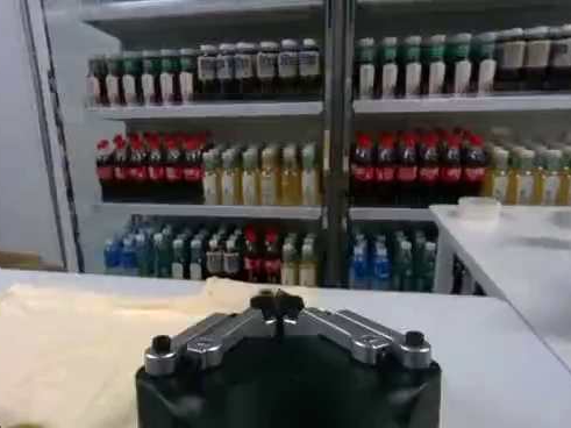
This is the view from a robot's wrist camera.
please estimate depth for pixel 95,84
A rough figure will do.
Roughly 1.4 metres.
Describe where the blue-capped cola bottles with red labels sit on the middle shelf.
The cola bottles with red labels on the middle shelf have red caps, not blue ones, and they stand to the left of the yellow drinks.
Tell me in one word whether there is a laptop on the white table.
No
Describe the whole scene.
A dark gripper with metallic linkages points across a white table with a crumpled cream-colored sheet on its left side. Behind the table, white shelves hold rows of bottled drinks in dark, yellow, blue and green tones. Another white surface on the right has a small round, pale object on it.
